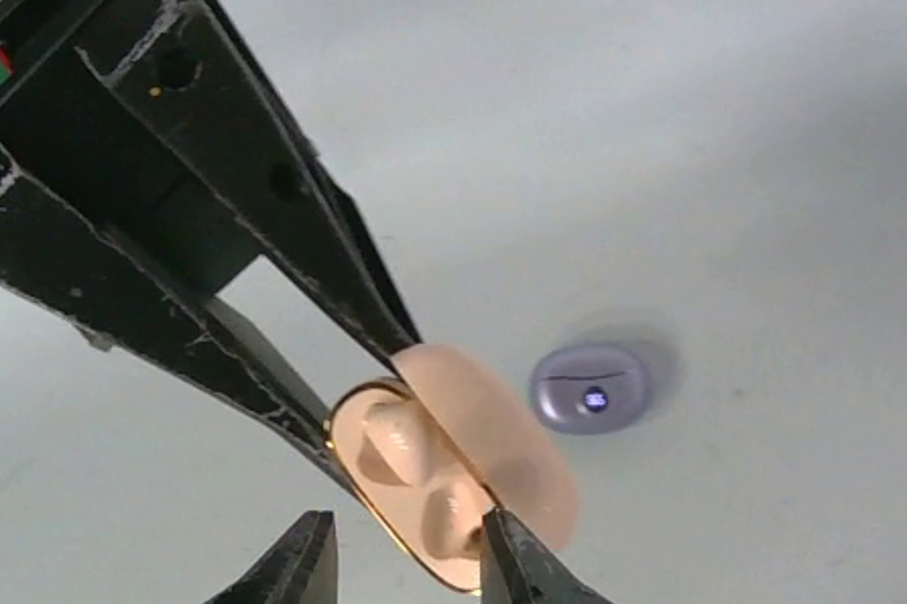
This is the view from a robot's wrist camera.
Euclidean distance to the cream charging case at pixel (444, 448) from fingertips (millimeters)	36
